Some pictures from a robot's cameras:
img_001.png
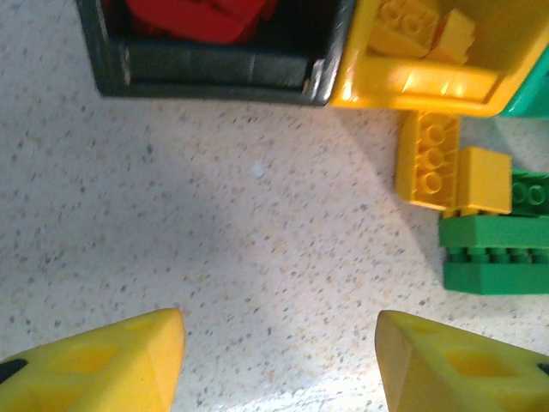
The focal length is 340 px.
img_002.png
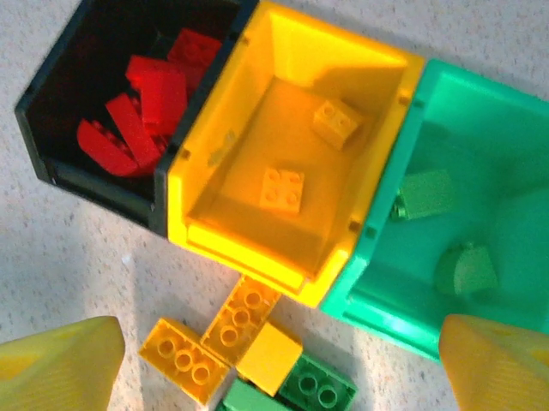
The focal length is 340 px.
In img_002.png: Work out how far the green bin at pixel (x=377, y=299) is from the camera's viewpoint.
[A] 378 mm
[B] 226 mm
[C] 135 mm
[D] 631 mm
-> B
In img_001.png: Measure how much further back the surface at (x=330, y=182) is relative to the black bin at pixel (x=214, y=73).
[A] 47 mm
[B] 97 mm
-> A
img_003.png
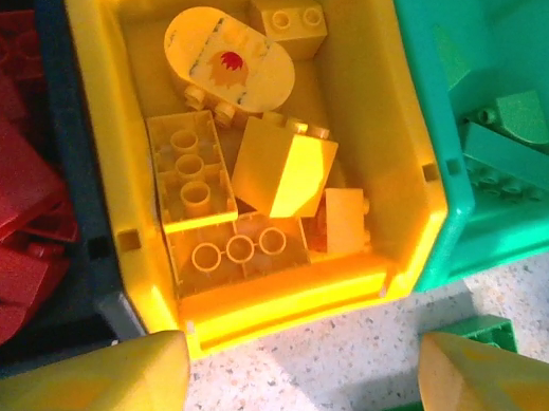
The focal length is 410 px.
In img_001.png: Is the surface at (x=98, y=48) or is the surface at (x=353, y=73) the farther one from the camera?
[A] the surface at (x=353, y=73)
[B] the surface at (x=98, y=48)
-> A
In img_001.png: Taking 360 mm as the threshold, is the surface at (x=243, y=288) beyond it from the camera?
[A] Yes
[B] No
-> B
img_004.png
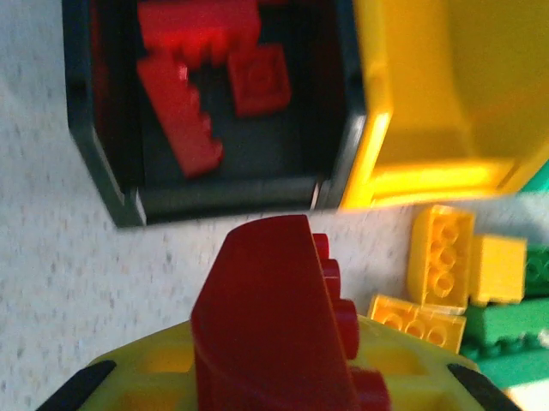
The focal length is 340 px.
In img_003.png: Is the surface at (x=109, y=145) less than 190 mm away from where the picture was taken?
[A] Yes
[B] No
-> A
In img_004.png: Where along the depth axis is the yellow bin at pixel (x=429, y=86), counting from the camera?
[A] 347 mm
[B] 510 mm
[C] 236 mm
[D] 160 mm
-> C
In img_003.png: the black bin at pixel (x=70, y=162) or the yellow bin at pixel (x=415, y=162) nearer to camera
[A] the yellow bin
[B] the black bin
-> B
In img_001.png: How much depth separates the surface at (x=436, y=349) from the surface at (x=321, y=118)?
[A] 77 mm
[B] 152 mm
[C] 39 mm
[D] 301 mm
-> B
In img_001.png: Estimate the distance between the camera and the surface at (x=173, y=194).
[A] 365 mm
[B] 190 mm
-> B
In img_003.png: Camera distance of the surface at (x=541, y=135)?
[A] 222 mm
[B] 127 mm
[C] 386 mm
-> A
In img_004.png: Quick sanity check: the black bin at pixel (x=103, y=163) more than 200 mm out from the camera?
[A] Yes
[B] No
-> B
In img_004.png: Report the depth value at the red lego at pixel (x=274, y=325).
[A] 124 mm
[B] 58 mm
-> B
